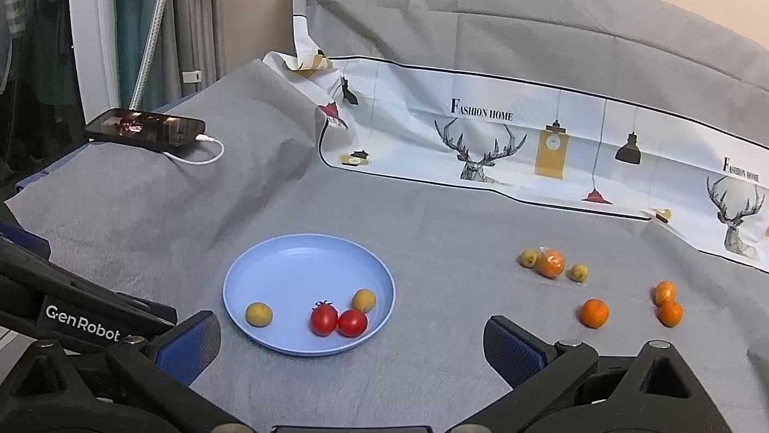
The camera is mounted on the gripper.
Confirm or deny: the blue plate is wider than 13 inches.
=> No
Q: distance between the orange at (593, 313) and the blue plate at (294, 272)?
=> 15.1 inches
